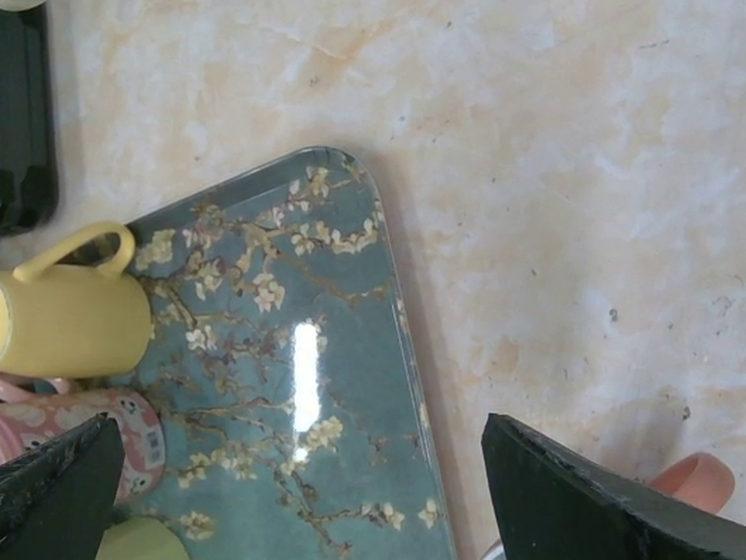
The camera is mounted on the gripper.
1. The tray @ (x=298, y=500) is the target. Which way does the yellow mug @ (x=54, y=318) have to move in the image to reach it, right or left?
right
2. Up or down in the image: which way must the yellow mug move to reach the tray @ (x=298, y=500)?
down
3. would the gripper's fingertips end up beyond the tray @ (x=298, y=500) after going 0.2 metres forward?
yes
